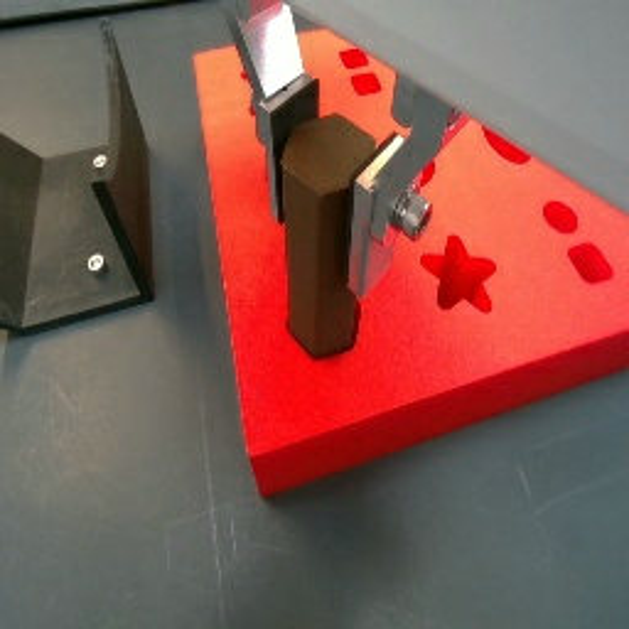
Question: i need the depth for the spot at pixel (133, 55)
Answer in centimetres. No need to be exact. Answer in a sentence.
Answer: The spot at pixel (133, 55) lies at roughly 36 centimetres from the camera.

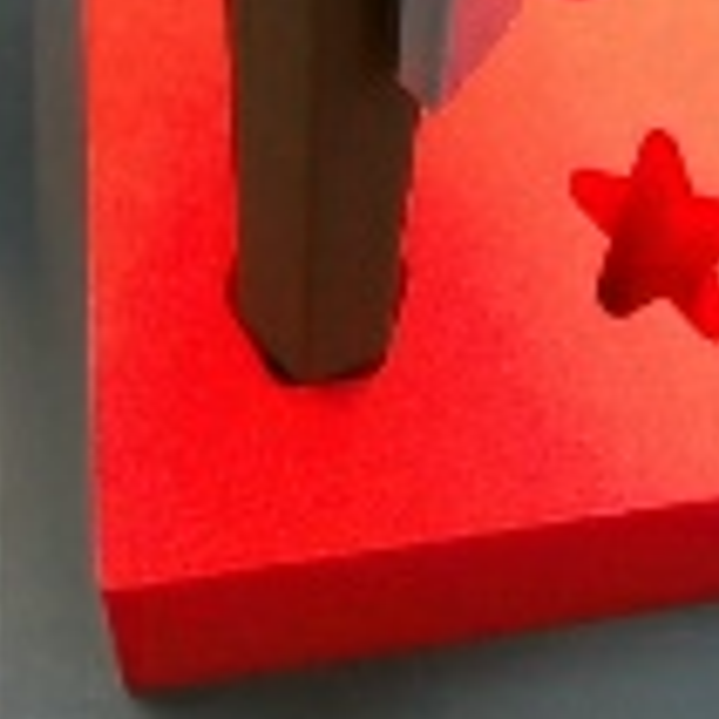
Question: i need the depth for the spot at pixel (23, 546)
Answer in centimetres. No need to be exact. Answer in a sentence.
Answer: The spot at pixel (23, 546) lies at roughly 23 centimetres from the camera.

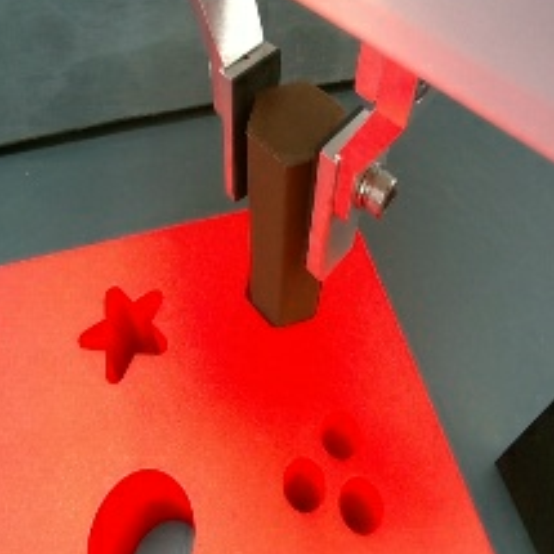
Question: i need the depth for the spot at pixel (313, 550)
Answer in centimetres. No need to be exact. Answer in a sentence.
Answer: The spot at pixel (313, 550) lies at roughly 13 centimetres from the camera.

